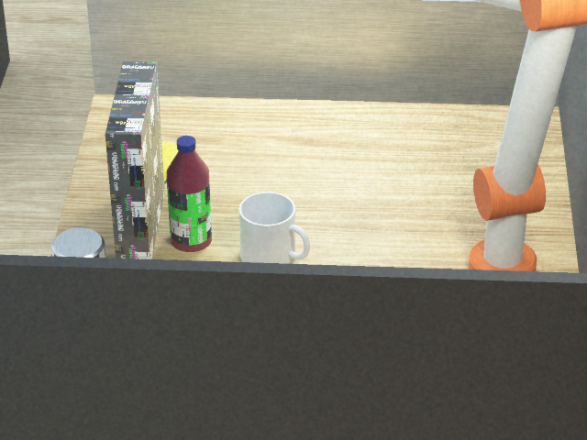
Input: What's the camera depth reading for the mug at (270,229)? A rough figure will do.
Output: Around 2.7 m.
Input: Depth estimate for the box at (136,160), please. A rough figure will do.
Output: I'd say 2.6 m.
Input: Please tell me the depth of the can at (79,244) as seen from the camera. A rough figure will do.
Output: It's 2.7 m away.
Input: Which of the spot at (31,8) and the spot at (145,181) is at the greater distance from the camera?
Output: The more distant is the spot at (31,8).
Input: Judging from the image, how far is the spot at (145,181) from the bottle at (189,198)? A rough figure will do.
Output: ~0.1 m
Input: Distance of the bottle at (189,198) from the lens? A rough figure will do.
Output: Close to 2.7 m.
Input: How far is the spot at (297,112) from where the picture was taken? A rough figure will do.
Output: About 3.1 m.
